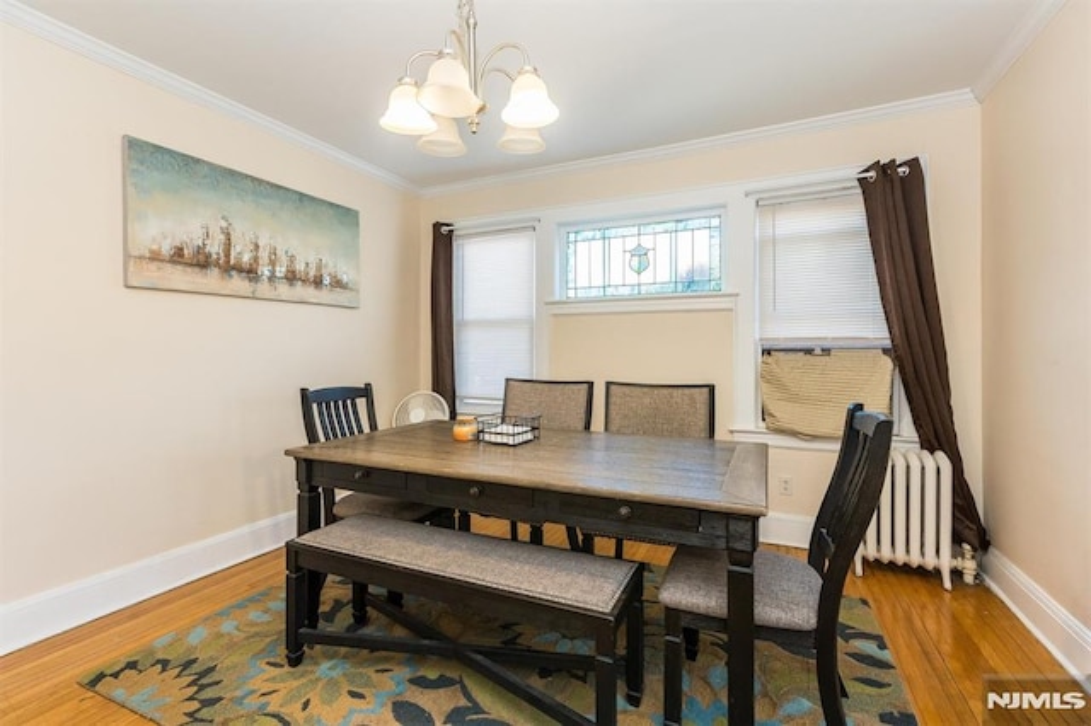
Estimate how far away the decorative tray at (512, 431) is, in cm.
223.4
